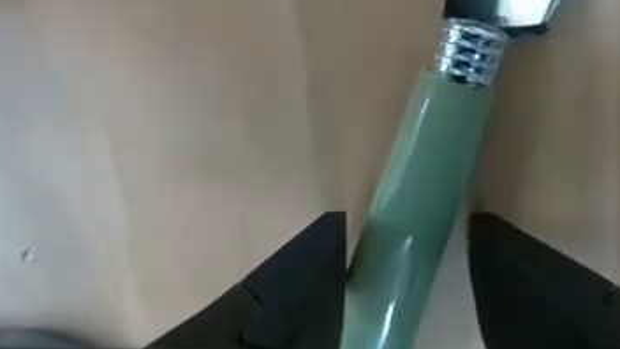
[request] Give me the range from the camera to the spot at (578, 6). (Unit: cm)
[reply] 7.5
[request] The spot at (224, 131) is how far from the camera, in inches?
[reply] 3.8
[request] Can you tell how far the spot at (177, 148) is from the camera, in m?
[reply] 0.100
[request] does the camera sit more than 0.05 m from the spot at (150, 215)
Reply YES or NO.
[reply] YES
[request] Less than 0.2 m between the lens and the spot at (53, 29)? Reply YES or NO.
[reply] YES
